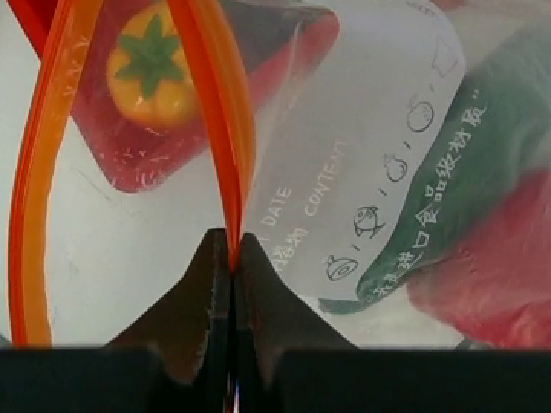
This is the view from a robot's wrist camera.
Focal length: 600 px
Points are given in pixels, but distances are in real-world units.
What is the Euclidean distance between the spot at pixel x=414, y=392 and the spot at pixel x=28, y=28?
About 0.357 metres

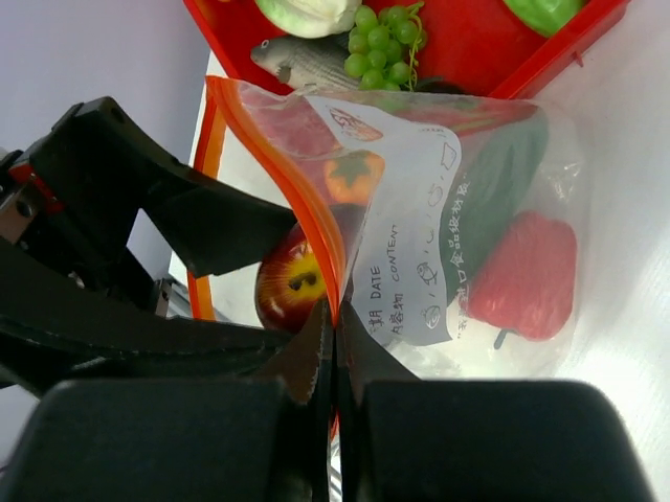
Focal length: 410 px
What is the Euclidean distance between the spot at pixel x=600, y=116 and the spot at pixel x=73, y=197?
About 0.348 metres

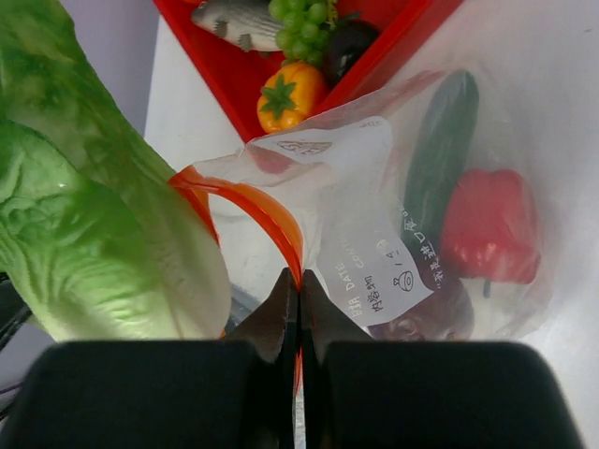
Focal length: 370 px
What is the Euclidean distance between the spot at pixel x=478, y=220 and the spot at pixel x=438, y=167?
About 0.053 metres

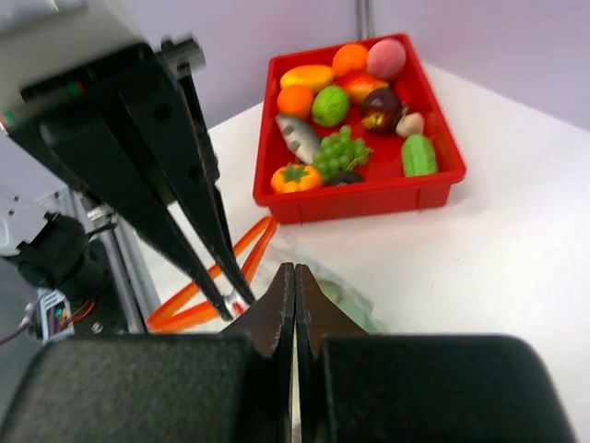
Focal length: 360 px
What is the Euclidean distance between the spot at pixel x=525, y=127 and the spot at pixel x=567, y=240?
About 0.237 metres

